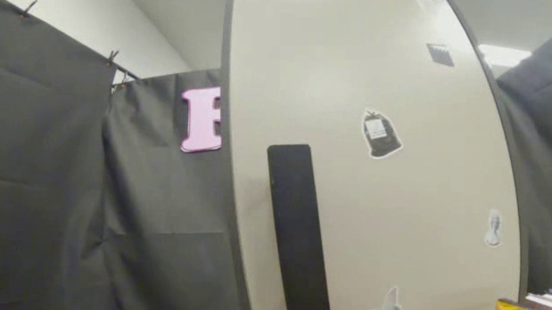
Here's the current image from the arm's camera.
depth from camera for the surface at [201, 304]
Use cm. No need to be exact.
83

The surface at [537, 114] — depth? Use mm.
959

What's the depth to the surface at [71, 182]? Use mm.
816

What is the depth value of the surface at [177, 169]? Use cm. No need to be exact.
103

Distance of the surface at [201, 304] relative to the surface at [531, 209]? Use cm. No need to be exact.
137

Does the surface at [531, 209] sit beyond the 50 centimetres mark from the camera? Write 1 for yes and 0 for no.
1

